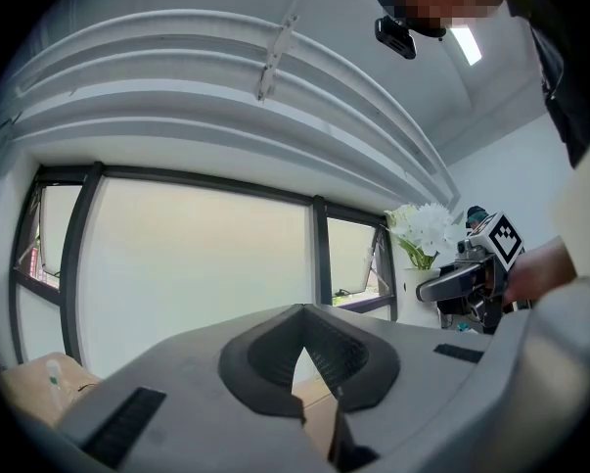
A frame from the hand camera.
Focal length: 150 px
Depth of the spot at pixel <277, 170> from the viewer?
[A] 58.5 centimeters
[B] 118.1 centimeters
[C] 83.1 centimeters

C

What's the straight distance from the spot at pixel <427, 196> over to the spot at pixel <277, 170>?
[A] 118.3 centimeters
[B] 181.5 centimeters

B

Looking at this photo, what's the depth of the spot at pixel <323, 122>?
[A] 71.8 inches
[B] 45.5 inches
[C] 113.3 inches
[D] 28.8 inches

D

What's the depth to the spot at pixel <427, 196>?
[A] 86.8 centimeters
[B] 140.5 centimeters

B

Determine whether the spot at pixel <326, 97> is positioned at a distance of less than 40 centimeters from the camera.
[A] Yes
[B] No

B

